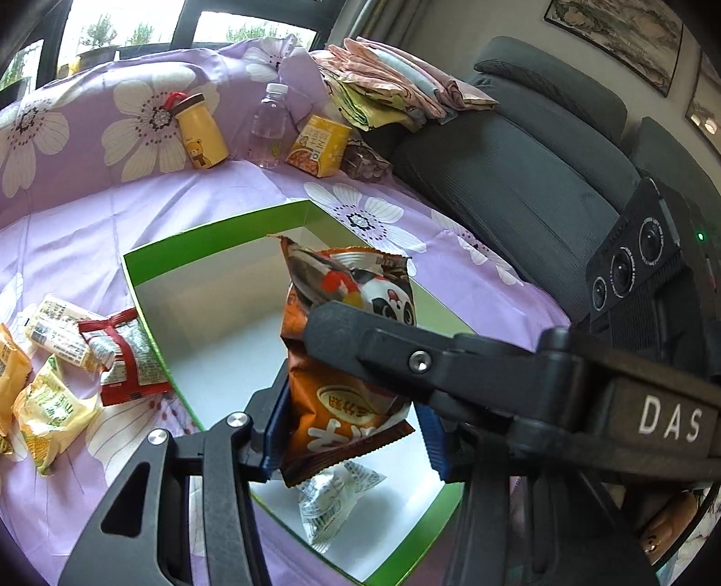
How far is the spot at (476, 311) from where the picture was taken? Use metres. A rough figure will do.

about 0.41 meters

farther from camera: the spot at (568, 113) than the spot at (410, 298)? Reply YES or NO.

YES

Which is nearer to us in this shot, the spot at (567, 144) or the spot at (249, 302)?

the spot at (249, 302)

